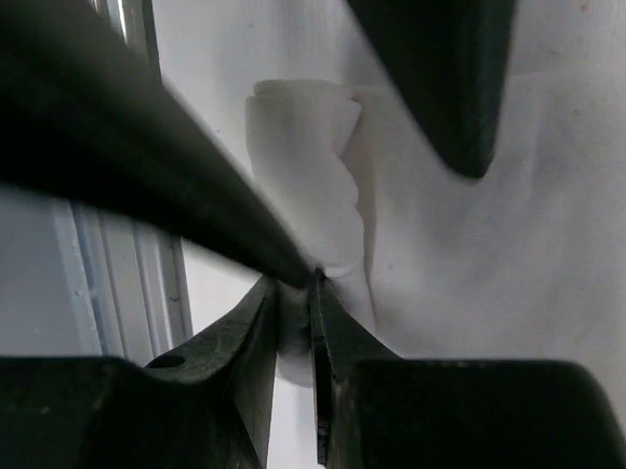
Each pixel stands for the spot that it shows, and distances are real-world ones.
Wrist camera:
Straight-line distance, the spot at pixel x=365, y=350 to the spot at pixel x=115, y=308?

20.9cm

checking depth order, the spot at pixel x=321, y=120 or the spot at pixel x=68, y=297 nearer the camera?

the spot at pixel x=321, y=120

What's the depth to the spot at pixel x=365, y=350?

8.2cm

